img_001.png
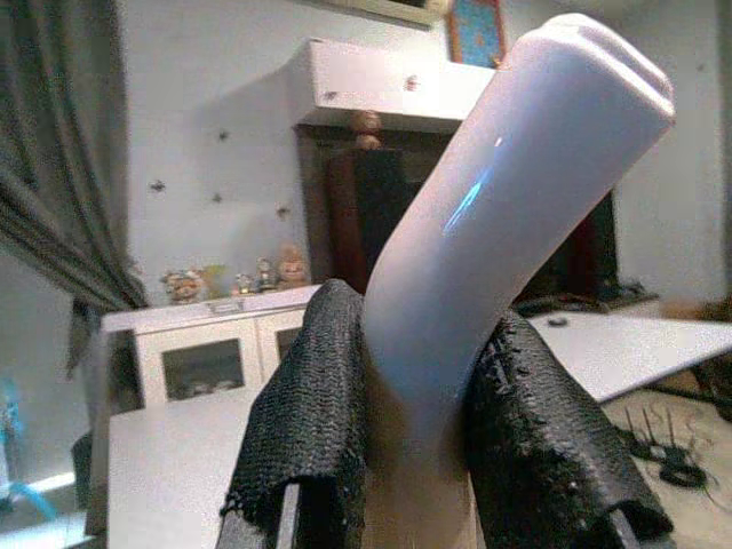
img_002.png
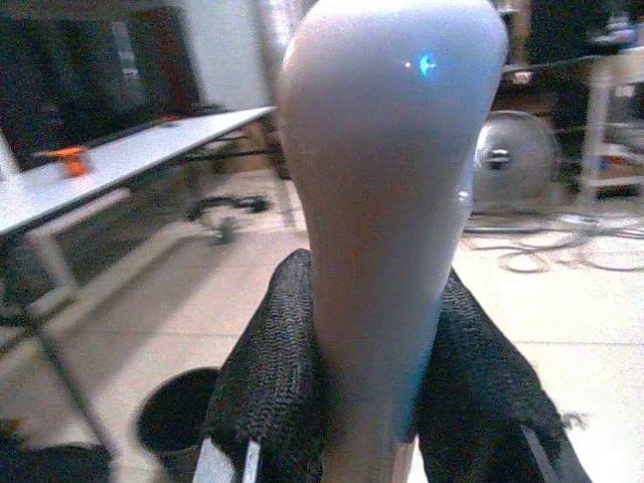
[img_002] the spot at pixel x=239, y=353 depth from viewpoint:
0.072 m.
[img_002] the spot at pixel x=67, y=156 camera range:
1.118 m.
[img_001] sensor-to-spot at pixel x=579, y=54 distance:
0.062 m.
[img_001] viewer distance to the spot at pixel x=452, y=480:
0.079 m.
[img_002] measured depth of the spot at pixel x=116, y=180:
1.005 m.
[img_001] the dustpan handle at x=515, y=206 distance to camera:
0.066 m.
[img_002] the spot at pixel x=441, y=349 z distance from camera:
0.067 m.
